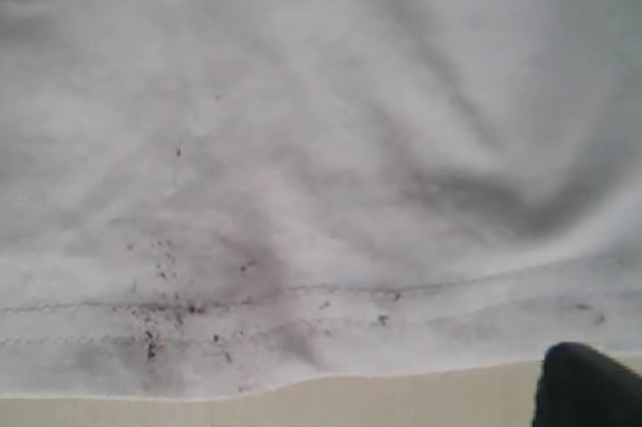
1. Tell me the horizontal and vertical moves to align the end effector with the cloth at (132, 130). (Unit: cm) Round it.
2 left, 3 up
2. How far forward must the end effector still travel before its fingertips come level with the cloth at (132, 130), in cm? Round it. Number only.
3
